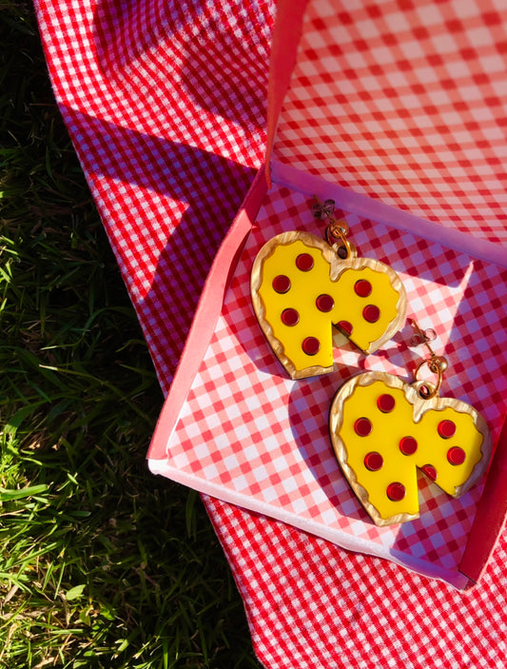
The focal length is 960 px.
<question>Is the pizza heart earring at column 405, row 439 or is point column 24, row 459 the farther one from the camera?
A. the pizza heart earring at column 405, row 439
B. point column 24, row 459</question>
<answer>B</answer>
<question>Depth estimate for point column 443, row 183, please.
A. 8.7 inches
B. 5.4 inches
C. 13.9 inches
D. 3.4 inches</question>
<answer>A</answer>
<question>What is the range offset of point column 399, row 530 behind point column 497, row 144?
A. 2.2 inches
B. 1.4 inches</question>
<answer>B</answer>
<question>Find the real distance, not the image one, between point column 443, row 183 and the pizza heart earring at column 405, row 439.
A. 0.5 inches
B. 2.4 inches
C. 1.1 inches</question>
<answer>B</answer>
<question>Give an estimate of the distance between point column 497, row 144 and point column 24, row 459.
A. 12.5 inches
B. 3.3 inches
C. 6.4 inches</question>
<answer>C</answer>
